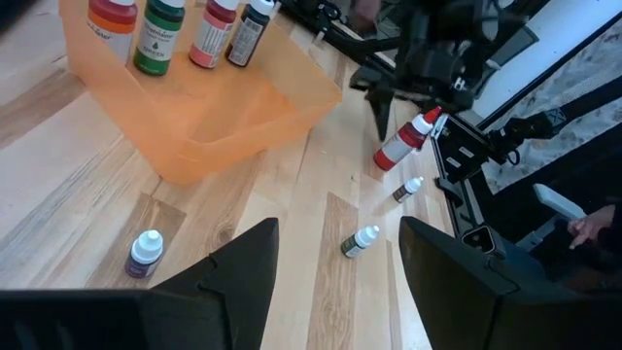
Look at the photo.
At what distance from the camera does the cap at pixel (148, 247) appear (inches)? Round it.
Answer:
Its depth is about 8 inches.
